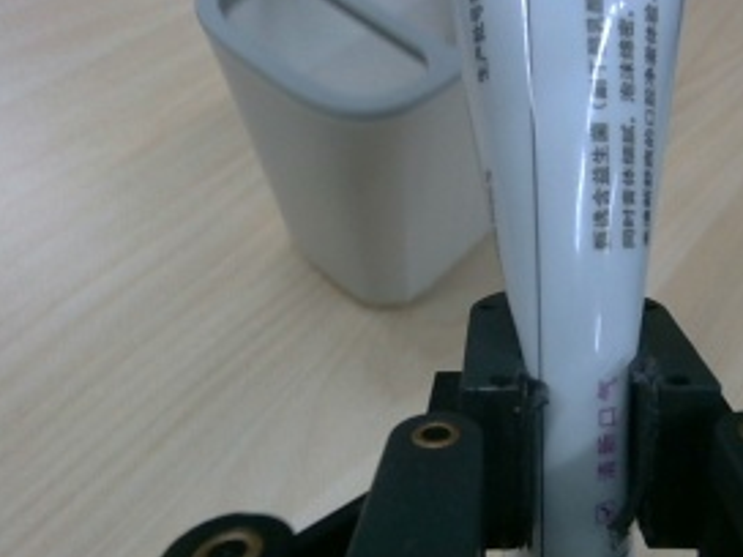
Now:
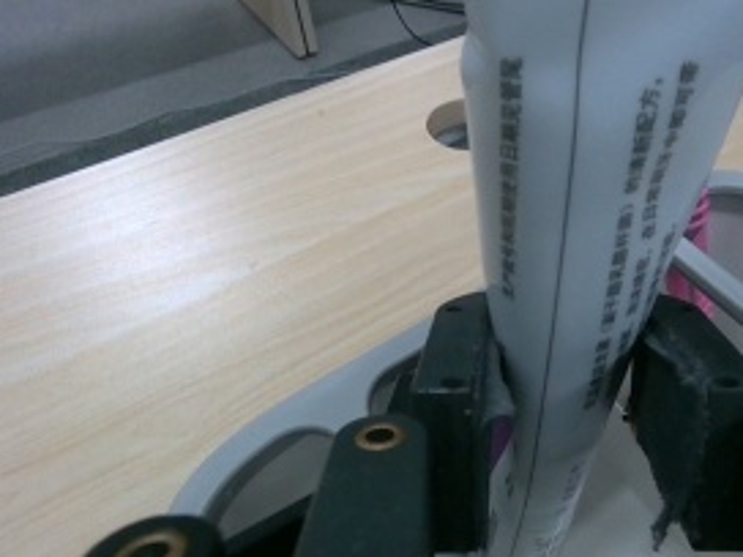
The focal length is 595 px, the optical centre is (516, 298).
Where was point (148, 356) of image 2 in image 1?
[81, 93]
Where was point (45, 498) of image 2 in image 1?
[34, 189]
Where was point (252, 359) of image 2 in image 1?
[174, 87]
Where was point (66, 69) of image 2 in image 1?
out of view
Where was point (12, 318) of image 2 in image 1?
out of view
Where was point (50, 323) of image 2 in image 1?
out of view
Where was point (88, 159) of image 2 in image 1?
out of view
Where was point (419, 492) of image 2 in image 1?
on the gripper
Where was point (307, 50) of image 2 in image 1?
out of view
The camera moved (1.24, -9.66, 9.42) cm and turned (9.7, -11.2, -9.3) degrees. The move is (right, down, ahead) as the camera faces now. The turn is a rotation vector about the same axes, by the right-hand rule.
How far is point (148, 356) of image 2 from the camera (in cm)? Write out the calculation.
In image 1: (81, 93)
Lens distortion: small
Corrected for the turn = (81, 93) rotated by (-9.7, 11.2, 9.3) degrees = (278, 167)
Parallax in y = 167 − 356 = -189 px
Pixels from centre = 167 − 298 = -131 px
Depth = (focal length × move down − pixels from centre × move ahead) / parallax = (595 × (-9.66) − (-131) × 9.42) / (-189) = (-5747.7 − (-1234.02)) / (-189) = -4513.68 / (-189) = 23.9 cm
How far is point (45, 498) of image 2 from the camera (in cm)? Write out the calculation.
In image 1: (34, 189)
Lens distortion: small
Corrected for the turn = (34, 189) rotated by (-9.7, 11.2, 9.3) degrees = (222, 241)
Parallax in y = 241 − 498 = -257 px
Pixels from centre = 241 − 298 = -57 px
Depth = (focal length × move down − pixels from centre × move ahead) / parallax = (595 × (-9.66) − (-57) × 9.42) / (-257) = (-5747.7 − (-536.94)) / (-257) = -5210.76 / (-257) = 20.3 cm
